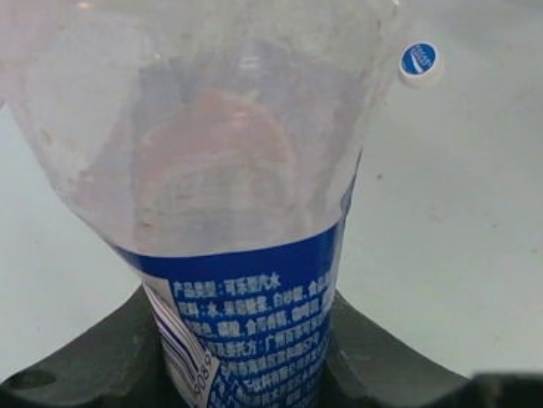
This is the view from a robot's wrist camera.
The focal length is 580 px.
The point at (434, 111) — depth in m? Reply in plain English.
Approximately 0.415 meters.
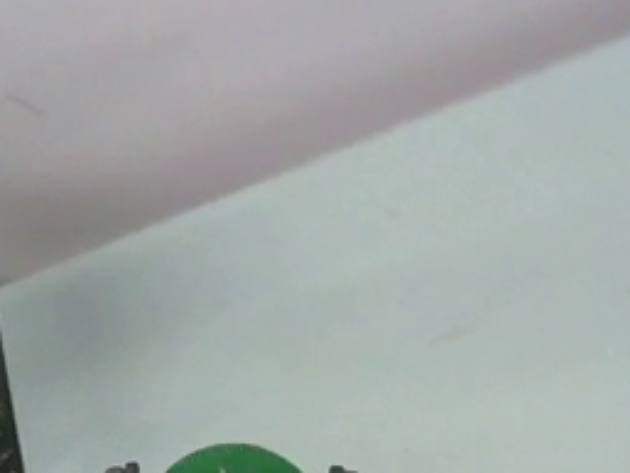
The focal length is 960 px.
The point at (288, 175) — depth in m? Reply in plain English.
Approximately 0.843 meters.
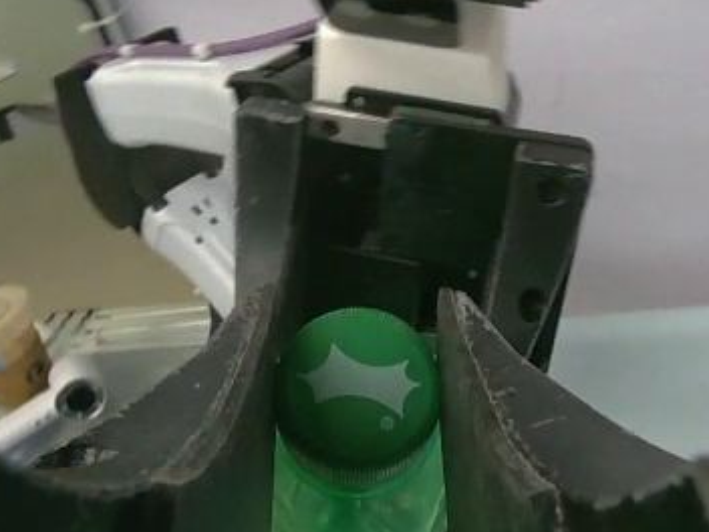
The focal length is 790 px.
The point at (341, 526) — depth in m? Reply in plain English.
Approximately 0.160 meters.
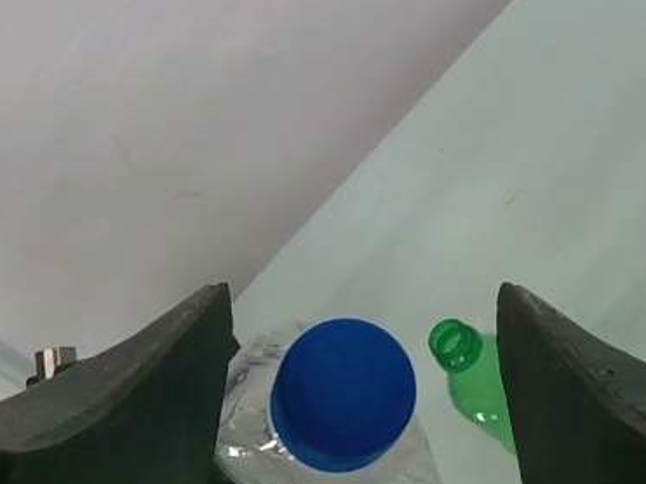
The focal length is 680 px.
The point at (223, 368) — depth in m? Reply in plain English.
Approximately 0.146 meters.
